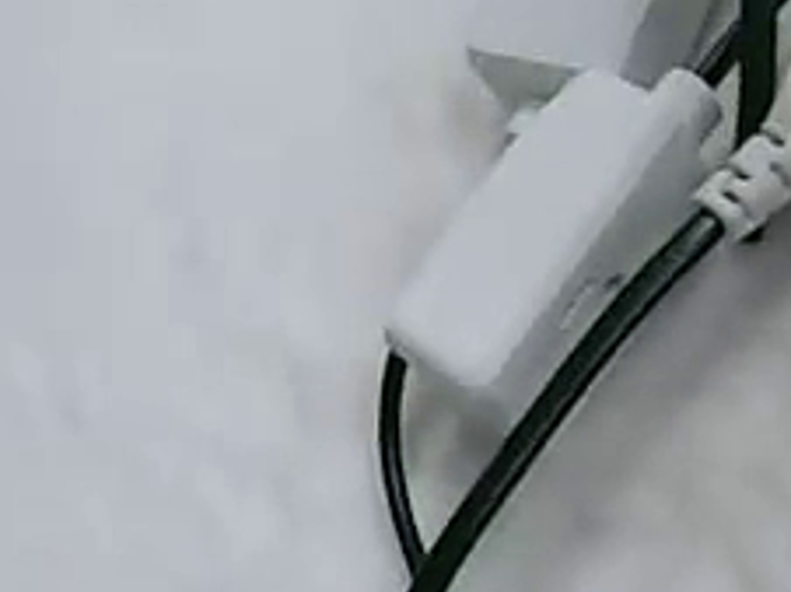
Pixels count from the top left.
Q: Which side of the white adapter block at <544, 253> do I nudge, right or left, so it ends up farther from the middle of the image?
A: Left.
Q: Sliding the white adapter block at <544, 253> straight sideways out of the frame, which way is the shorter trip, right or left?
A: Right.
